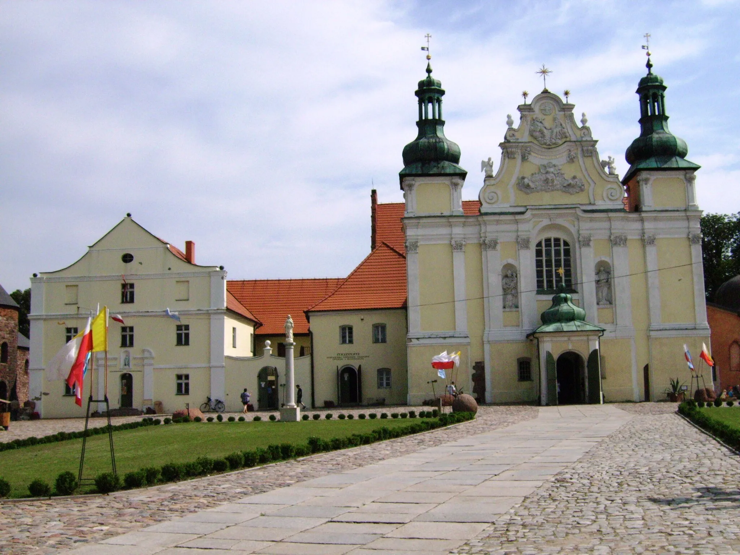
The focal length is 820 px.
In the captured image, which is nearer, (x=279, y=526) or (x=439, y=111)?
(x=279, y=526)

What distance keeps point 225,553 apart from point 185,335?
1490 inches

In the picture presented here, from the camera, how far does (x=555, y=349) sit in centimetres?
4081

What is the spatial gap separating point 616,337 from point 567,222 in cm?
672

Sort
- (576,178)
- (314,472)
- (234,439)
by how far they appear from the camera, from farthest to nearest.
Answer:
(576,178), (234,439), (314,472)

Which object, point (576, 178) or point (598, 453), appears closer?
point (598, 453)

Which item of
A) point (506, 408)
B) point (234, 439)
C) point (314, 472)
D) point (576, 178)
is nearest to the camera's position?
point (314, 472)

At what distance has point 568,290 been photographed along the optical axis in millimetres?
44031

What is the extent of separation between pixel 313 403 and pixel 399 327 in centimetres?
660

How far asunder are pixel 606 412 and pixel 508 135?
17767mm

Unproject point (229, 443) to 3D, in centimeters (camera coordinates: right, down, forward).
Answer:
(-375, 442, 2173)

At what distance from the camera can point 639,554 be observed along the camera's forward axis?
816 centimetres

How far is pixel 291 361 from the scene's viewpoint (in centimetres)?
3338

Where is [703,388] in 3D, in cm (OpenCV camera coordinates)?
(1716, 574, 4200)

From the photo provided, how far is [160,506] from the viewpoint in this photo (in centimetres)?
1206

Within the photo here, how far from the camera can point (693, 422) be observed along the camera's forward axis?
25.4 m

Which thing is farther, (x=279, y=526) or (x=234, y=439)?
(x=234, y=439)

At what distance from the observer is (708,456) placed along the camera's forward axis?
16516 mm

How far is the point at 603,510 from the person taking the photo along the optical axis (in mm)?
10695

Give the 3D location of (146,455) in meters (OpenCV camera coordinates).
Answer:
(-5.37, 4.28, 19.64)

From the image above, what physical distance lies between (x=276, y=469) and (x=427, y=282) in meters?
28.5

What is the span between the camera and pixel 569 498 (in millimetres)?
11859

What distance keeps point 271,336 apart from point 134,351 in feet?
34.2
